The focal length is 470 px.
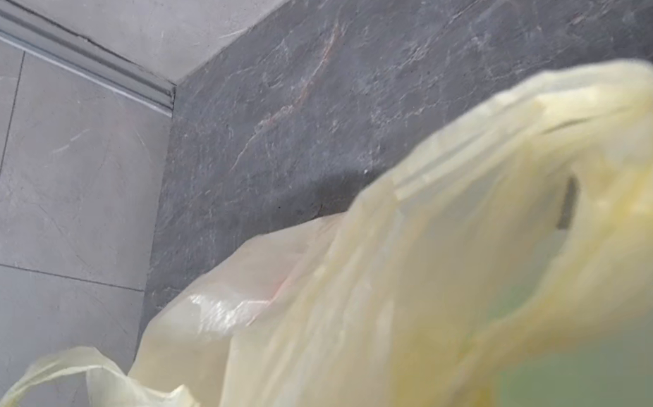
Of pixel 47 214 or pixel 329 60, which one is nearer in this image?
pixel 329 60

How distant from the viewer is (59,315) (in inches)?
24.66

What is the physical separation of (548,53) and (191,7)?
0.441 metres

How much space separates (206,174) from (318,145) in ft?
0.674

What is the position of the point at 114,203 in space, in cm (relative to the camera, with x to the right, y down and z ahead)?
(-31.1, 0.4, 70.1)

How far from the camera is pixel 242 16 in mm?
567

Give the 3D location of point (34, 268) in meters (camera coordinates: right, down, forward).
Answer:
(-0.385, 0.083, 0.618)

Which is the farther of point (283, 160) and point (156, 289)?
point (156, 289)

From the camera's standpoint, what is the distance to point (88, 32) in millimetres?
666

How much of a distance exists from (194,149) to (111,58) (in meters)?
0.213

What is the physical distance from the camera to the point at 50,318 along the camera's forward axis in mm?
619

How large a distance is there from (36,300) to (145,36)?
0.354 m

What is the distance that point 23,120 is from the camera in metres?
0.640

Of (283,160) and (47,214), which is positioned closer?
(283,160)

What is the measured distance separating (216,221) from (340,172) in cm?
19.3

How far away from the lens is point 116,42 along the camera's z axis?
68.1cm

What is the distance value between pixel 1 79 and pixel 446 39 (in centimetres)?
57.7

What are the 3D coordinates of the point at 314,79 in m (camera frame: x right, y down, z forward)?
(-0.011, -0.100, 0.444)

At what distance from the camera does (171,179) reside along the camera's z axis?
0.645 meters

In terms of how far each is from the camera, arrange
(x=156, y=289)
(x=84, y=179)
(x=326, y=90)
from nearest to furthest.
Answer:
(x=326, y=90)
(x=156, y=289)
(x=84, y=179)

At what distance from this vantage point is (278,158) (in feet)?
1.501

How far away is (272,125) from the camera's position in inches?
18.93

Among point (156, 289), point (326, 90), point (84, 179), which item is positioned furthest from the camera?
point (84, 179)
